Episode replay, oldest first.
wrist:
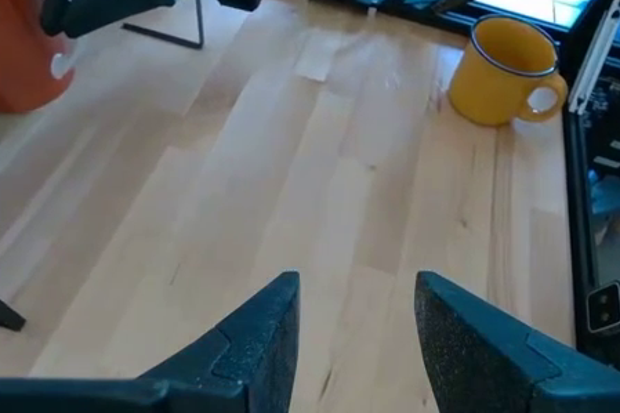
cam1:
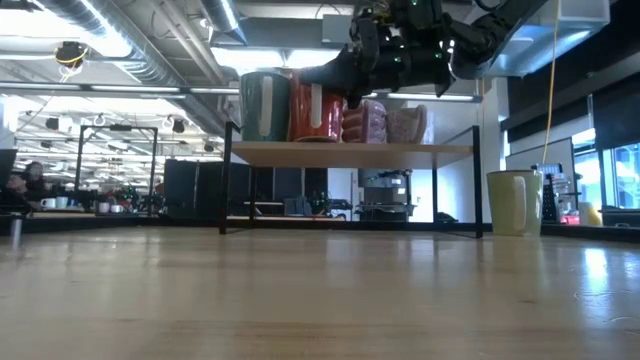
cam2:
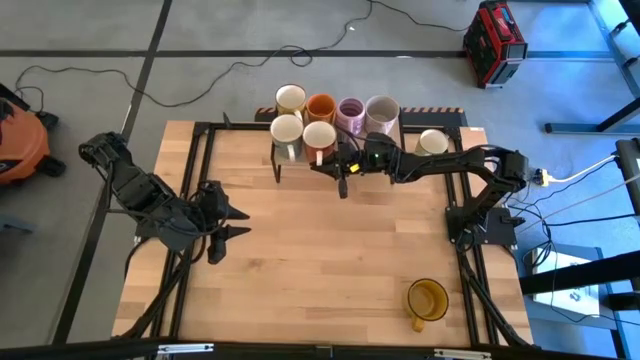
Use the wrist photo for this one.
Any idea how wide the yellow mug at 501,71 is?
roughly 0.136 m

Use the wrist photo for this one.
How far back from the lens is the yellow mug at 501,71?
roughly 0.526 m

